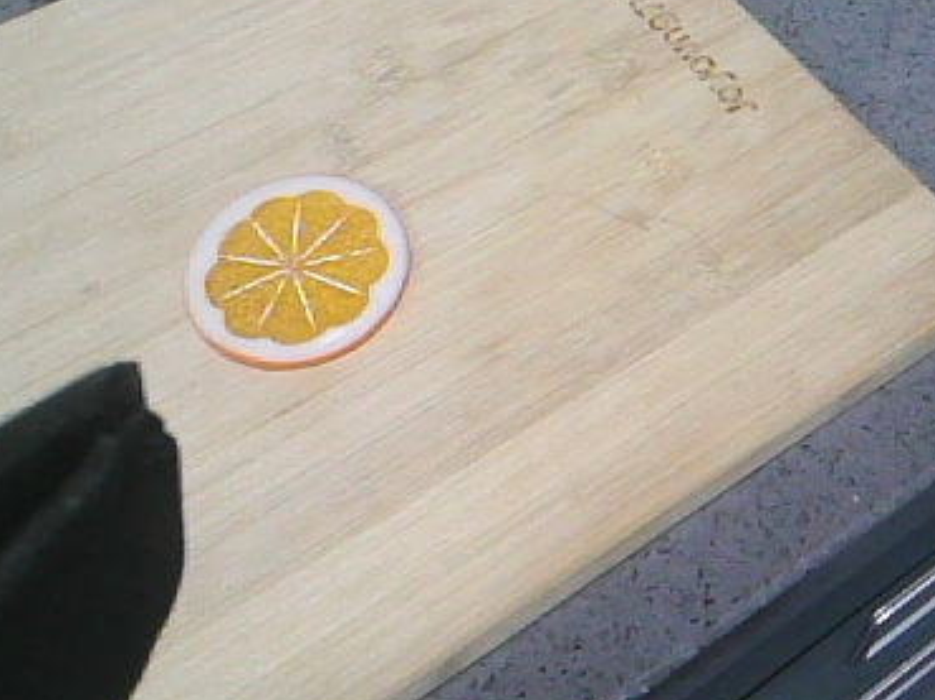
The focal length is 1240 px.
Operator: What gripper opening do I need for the orange slice @ (299, 274) (centimetres)?
Robot: 5.7 cm
Operator: Find the depth of the orange slice @ (299, 274). (in centimetres)
Robot: 32.5 cm
Operator: What is the distance between the camera and the wooden cutting board @ (428, 276) (centimetres)?
Robot: 32.9 cm
